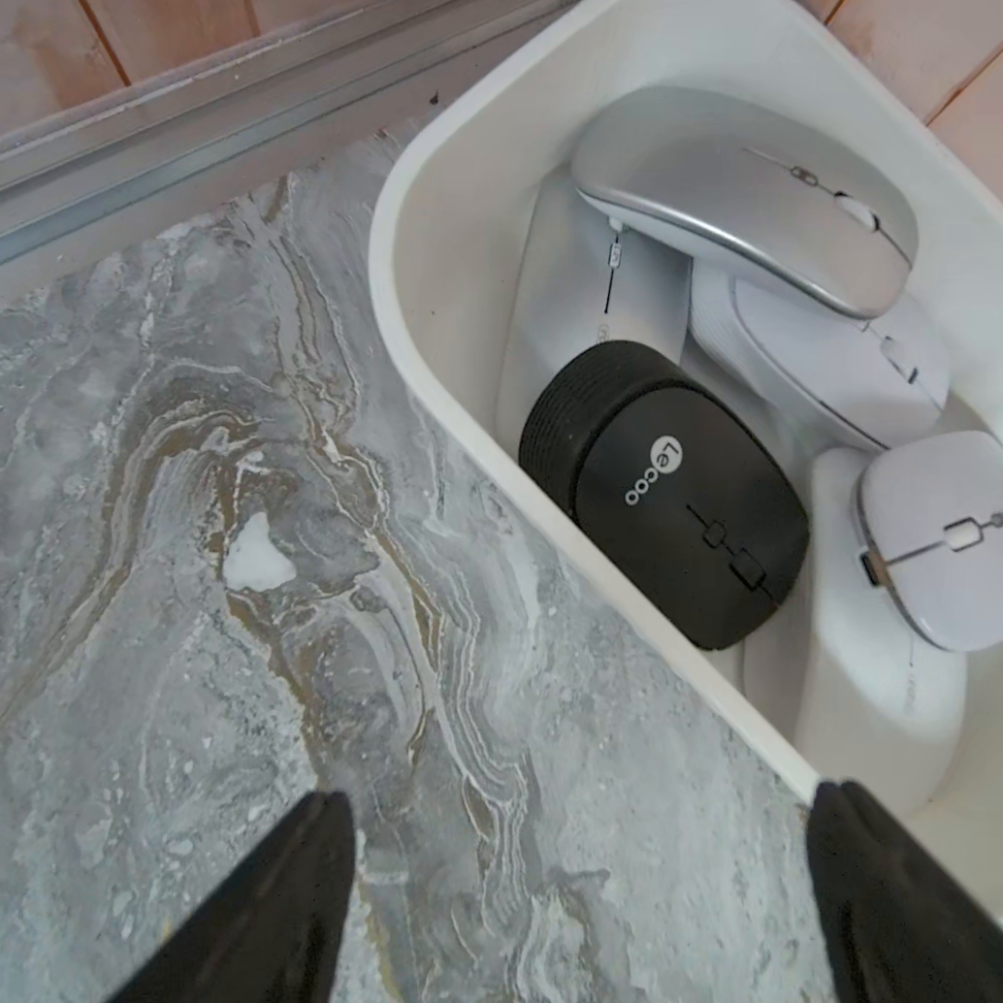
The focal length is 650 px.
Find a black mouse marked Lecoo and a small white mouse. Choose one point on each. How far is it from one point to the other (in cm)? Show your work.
Black mouse marked Lecoo: at (666, 494), depth ≈ 18.0 cm
Small white mouse: at (962, 540), depth ≈ 18.2 cm
Gap in the image plane ≈ 8.4 cm
Depth gap = 18.2 - 18.0 = 0.2 cm
Total distance = sqrt(gap in the image plane^2 + depth gap^2) = sqrt(8.4^2 + 0.2^2) = 8.4 cm
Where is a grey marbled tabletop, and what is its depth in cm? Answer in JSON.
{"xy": [71, 550], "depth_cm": 18.1}
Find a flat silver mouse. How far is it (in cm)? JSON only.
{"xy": [746, 198], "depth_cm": 19.7}
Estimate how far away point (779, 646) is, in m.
0.213
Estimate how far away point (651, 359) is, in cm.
18.9
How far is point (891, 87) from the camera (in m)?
0.304
